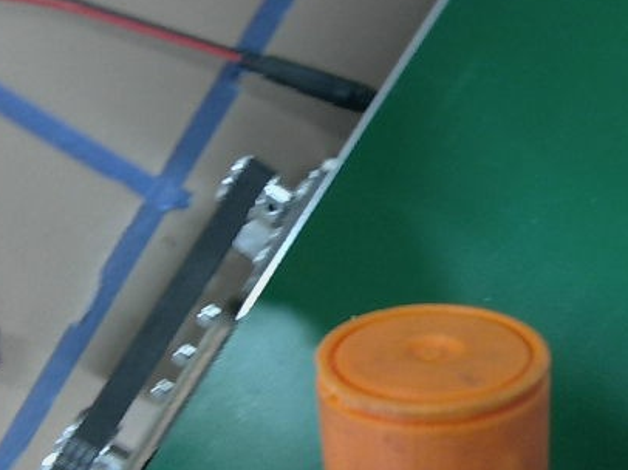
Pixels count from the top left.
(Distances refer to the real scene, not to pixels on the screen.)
Kindly provide the distance between pixel (373, 181) and pixel (56, 466).
Answer:
0.133 meters
Say the depth of pixel (526, 459).
Answer:
0.129 meters
Can you estimate how far pixel (47, 70) is from pixel (45, 368)?
Answer:
0.117 meters
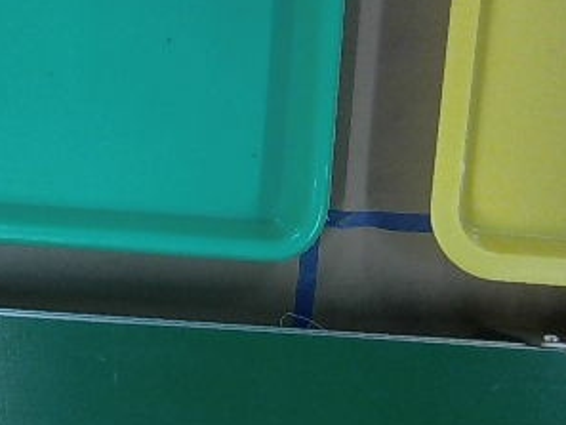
Kindly provide the distance between pixel (492, 225) and pixel (157, 90).
Answer:
0.194 meters
Say the depth of pixel (117, 298).
Answer:
0.471 meters
Can you estimate how far pixel (462, 27) is from pixel (56, 406)?
Answer:
0.273 meters
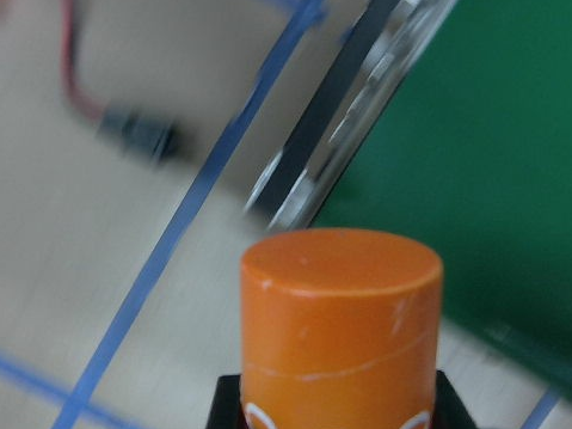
Kindly provide the distance between pixel (320, 157) and pixel (202, 190).
Answer:
0.089 meters
Say the depth of pixel (388, 140).
Answer:
0.224 meters
Can you estimate how far pixel (75, 351) is from pixel (221, 255)?
Answer:
0.097 meters
